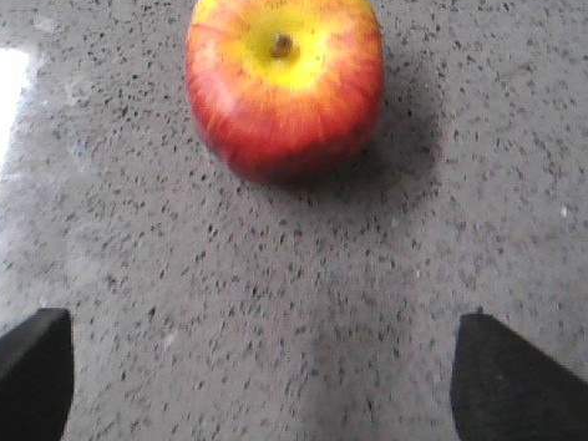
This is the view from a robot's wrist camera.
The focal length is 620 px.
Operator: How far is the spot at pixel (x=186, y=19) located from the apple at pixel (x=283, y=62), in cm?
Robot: 8.4 centimeters
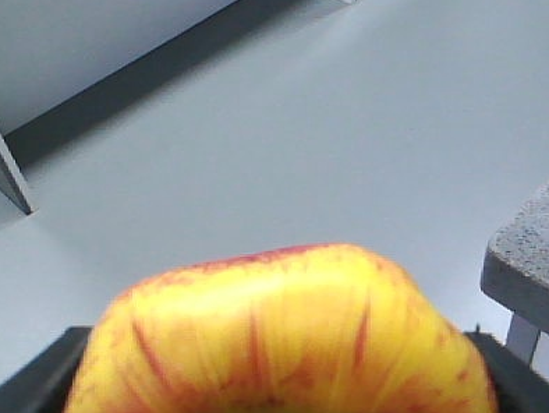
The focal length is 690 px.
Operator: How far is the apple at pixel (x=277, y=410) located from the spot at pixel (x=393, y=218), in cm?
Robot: 147.6 centimeters
